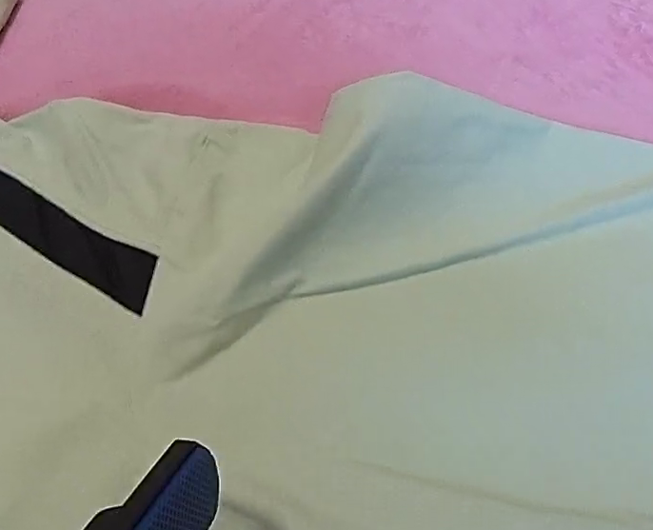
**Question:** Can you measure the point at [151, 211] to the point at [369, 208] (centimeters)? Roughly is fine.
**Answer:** 10 centimetres

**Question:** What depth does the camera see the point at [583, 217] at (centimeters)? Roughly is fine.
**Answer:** 22 centimetres

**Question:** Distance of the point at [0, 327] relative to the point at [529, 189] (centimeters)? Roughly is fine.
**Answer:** 23 centimetres

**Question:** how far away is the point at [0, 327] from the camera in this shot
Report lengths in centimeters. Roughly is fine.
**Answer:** 23 centimetres

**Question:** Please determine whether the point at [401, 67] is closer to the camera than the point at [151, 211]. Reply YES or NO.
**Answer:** NO

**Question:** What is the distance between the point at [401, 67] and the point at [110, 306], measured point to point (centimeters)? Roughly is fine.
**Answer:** 18 centimetres

